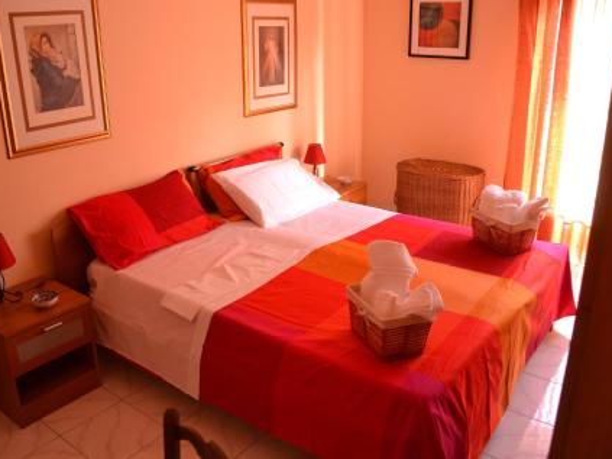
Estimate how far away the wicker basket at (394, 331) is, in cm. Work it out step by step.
Endpoints: (347, 293), (430, 332)
True size ≈ 32.6 cm
Apparent size = √((430 − 347)² + (332 − 293)²) = 92 px
Focal length ≈ 590 px
Distance = focal length × true size / apparent size = 590 × 32.6 / 92 = 209.1 cm
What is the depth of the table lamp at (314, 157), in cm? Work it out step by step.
Endpoints: (314, 142), (315, 175)
True size ≈ 23.4 cm
Apparent size = √((315 − 314)² + (175 − 142)²) = 33 px
Distance = focal length × true size / apparent size = 590 × 23.4 / 33 = 418.4 cm
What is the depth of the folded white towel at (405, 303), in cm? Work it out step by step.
Endpoints: (372, 305), (443, 303)
True size ≈ 25.1 cm
Apparent size = √((443 − 372)² + (305 − 303)²) = 71 px
Distance = focal length × true size / apparent size = 590 × 25.1 / 71 = 208.6 cm
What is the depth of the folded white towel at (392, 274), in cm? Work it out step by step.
Endpoints: (372, 241), (372, 300)
True size ≈ 21.7 cm
Apparent size = 300 − 241 = 59 px
Distance = focal length × true size / apparent size = 590 × 21.7 / 59 = 217.0 cm
